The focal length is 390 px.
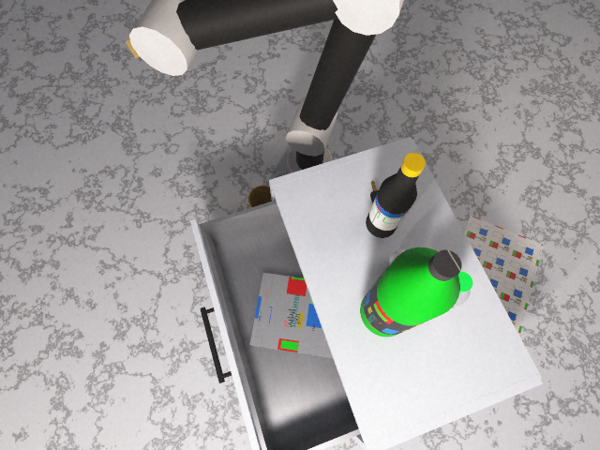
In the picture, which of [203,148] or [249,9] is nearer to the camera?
[249,9]

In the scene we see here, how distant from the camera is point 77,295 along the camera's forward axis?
1.030 m

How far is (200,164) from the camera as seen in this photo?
1.178 m

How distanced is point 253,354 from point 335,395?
0.184 meters

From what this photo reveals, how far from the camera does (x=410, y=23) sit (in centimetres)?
139.5

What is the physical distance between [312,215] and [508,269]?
0.635 meters

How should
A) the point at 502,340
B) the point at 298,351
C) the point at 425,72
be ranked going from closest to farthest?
the point at 502,340 < the point at 298,351 < the point at 425,72

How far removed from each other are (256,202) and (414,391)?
66.5 cm

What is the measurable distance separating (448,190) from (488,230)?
157 mm

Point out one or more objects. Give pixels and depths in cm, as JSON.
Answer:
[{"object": "bottle", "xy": [412, 292], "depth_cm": 45.4}]

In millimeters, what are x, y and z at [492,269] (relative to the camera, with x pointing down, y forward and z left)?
(121, 1067, -523)

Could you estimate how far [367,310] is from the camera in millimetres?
629

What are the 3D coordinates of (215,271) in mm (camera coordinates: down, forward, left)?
(91, 769, 166)

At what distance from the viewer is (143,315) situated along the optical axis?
3.324 ft

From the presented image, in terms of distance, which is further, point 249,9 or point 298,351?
point 298,351

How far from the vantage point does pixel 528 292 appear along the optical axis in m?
1.045

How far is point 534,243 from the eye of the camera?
109.6cm

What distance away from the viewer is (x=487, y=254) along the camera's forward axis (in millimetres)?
1082
